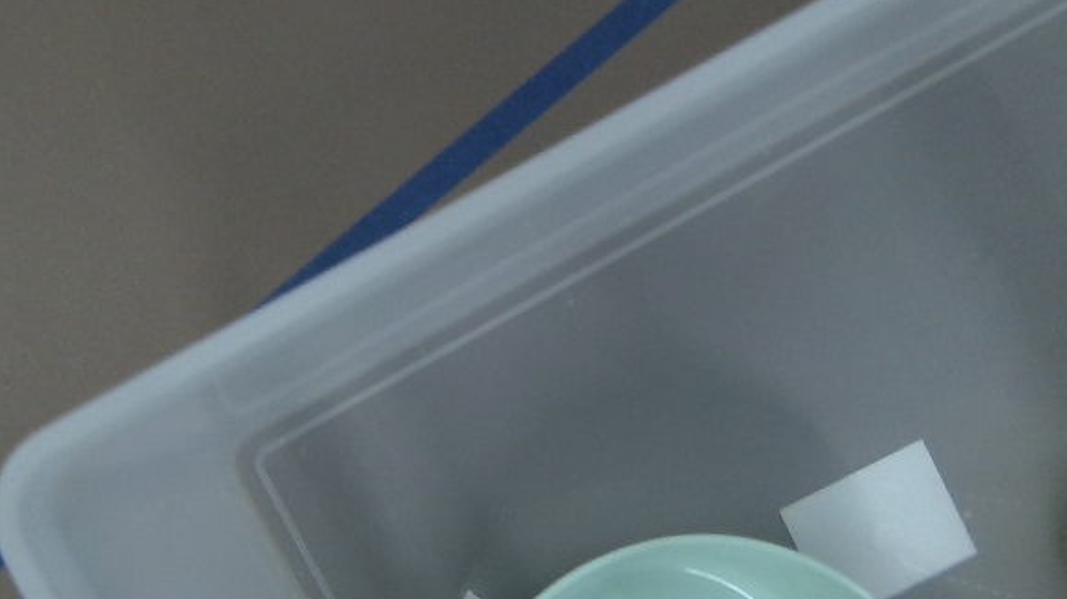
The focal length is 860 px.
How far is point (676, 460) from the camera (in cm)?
24.3
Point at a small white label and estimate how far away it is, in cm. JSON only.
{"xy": [884, 525], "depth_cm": 24.3}
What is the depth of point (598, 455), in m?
0.243
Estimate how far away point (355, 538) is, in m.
0.242
